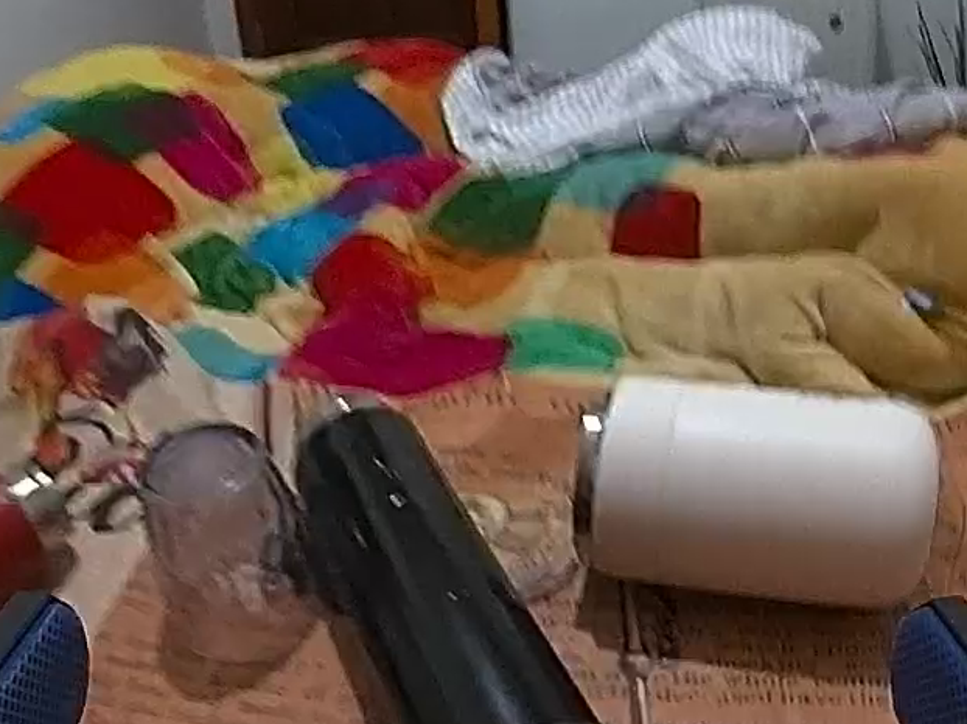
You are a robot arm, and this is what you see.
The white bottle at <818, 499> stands 8.5cm high.
